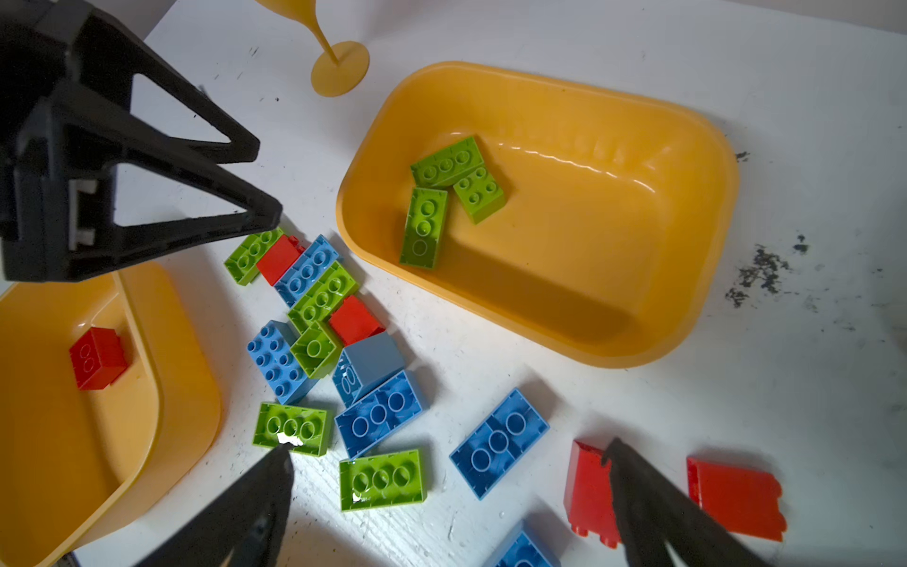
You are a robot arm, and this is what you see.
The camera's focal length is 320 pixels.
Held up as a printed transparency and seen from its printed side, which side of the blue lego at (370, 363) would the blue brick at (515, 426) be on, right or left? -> right
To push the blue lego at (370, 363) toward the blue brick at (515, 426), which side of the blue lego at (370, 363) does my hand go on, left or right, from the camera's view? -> left
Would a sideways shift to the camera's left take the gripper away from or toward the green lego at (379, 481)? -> toward
